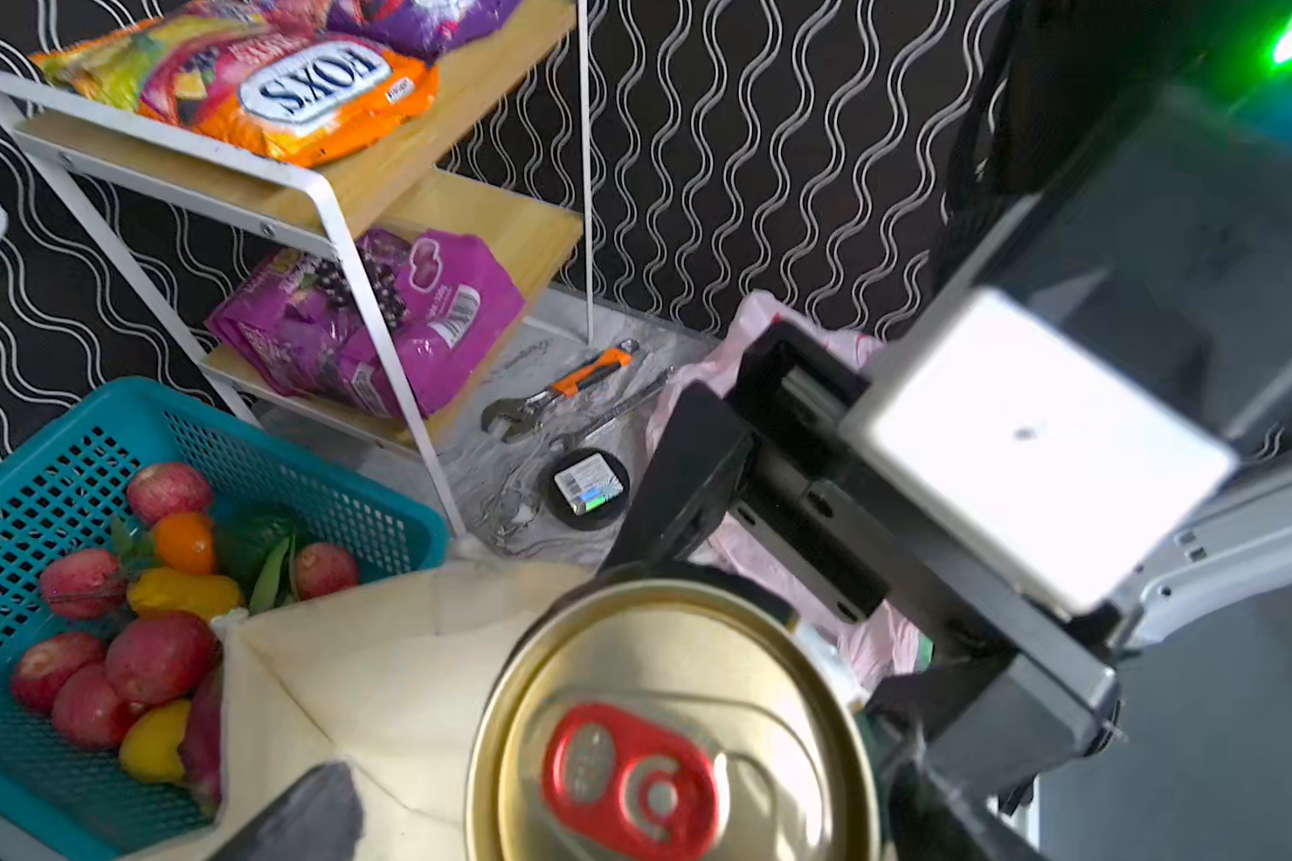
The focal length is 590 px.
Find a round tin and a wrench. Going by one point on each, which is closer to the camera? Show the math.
Round tin: pixel (673, 819), depth ≈ 7.8 cm
Wrench: pixel (521, 412), depth ≈ 63.8 cm
Compare the depths: 7.8 < 63.8
Closer to the camera: round tin
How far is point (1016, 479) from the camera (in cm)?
6.3
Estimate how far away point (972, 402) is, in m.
0.07
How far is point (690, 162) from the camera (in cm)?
61.8
